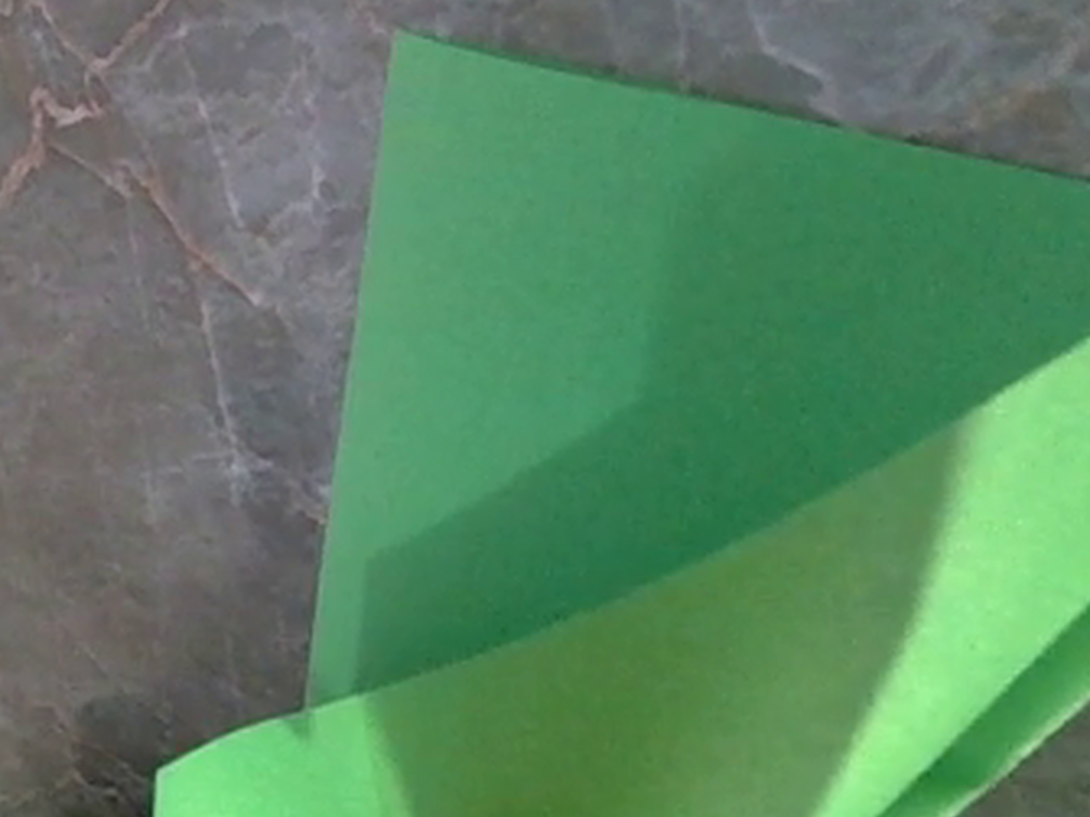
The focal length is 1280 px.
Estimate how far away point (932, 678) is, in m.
0.086
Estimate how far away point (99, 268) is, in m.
0.156
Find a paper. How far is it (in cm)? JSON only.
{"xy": [785, 450], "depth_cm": 9.5}
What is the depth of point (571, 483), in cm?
11.0
